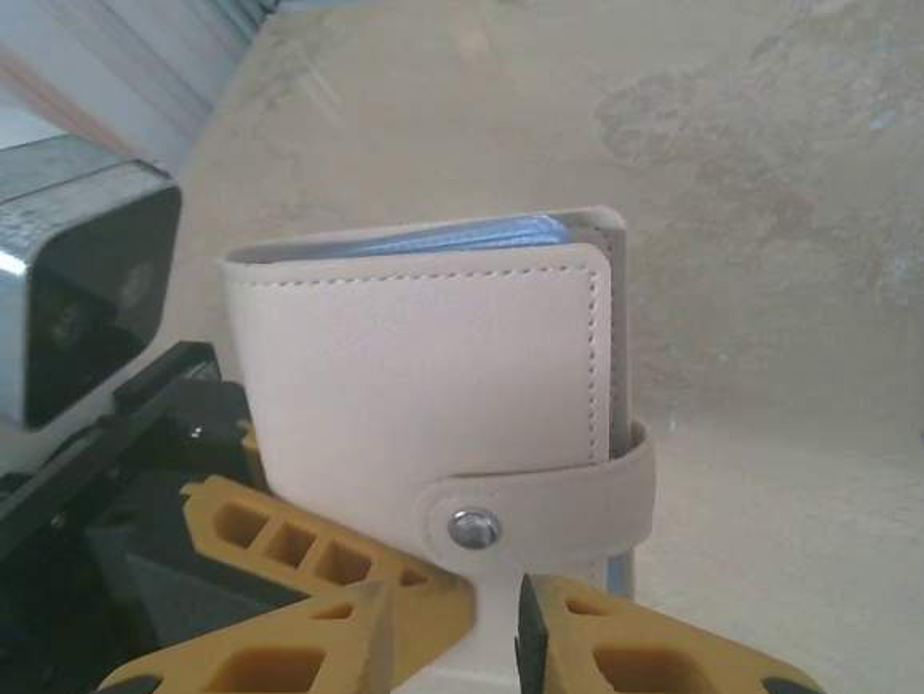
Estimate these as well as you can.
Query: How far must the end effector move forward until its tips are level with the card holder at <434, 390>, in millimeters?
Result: ~33 millimeters
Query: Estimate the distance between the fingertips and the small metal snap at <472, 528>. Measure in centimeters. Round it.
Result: ~3 centimeters
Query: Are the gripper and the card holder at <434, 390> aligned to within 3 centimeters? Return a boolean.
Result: true
